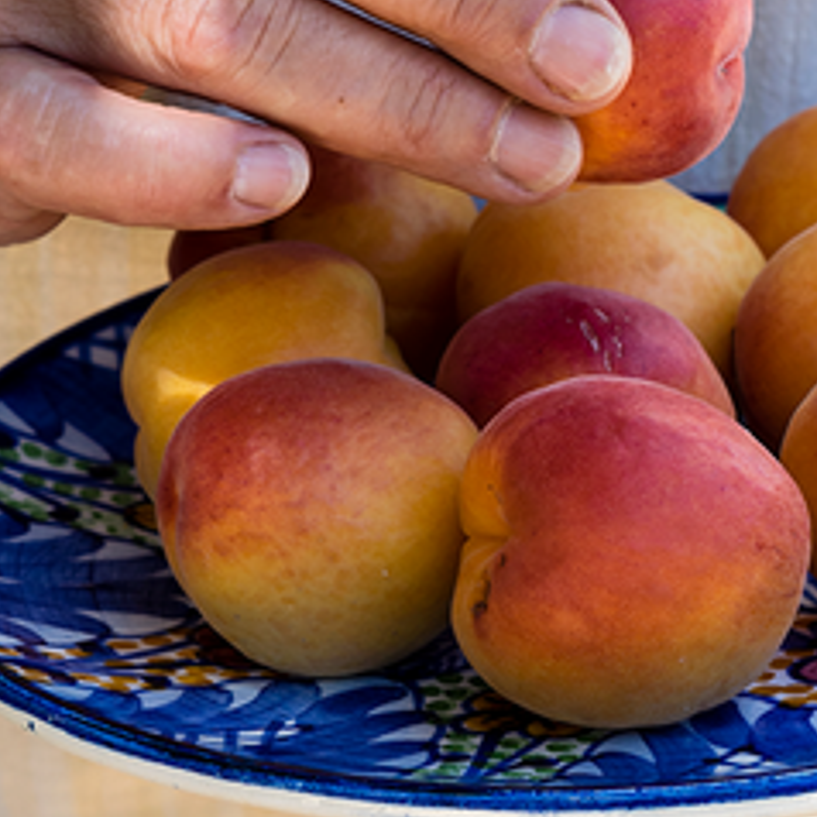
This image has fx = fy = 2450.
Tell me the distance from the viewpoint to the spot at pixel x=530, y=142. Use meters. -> 0.314m.
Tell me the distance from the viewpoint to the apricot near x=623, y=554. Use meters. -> 0.300m.
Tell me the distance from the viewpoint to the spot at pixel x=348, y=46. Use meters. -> 0.315m.
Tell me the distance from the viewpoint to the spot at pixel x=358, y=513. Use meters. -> 0.316m.
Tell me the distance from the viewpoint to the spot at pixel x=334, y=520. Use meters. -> 0.314m.
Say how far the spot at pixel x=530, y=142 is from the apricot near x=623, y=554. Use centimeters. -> 5.3cm.
